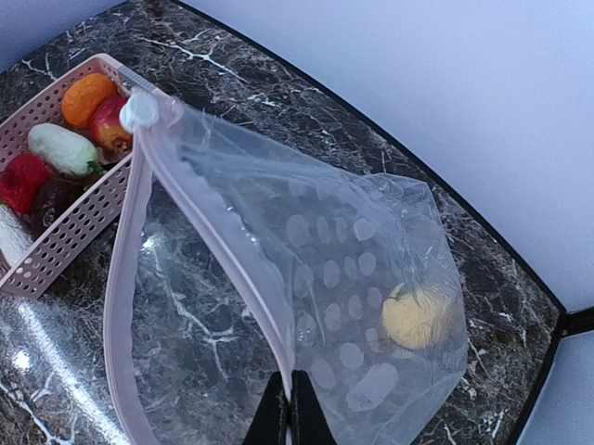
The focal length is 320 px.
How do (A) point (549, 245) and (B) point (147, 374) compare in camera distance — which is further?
(A) point (549, 245)

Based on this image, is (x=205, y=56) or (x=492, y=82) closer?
(x=492, y=82)

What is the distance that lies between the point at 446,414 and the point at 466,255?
0.217 meters

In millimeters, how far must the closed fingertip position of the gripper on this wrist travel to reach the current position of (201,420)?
249

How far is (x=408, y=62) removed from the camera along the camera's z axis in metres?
0.380

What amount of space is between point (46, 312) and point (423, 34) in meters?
0.576

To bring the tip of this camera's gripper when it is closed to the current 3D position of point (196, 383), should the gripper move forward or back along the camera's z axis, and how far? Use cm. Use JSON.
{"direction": "forward", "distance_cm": 19.5}

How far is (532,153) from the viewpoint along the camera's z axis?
1.071 ft

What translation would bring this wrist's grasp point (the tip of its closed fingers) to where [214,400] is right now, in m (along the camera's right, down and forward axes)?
(-0.075, 0.129, 0.190)

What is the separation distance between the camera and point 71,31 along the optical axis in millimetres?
503

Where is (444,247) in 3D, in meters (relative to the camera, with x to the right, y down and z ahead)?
(0.210, 0.033, 0.394)

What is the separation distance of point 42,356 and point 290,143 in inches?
16.51

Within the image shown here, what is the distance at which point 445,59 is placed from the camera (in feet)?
1.114

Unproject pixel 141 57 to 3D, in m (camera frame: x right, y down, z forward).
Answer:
(-0.264, -0.298, 0.476)

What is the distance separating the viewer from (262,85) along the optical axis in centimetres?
47.4

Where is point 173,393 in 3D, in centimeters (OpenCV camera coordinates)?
(-11.8, 17.5, 28.0)

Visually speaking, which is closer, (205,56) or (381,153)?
(381,153)

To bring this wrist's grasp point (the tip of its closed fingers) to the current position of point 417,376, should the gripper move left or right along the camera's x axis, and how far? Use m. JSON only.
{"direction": "right", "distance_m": 0.148}

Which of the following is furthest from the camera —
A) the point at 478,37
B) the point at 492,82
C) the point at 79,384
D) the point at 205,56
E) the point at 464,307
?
the point at 205,56

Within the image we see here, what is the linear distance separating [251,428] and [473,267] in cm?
42.3

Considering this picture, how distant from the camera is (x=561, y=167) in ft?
0.993

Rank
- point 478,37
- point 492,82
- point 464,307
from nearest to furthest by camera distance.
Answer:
point 478,37, point 492,82, point 464,307

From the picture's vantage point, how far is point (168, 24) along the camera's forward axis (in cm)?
52.7

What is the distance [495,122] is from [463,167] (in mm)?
93

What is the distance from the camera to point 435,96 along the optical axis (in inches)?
15.22

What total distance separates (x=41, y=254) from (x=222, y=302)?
0.202 m

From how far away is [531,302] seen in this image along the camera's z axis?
1.253 ft
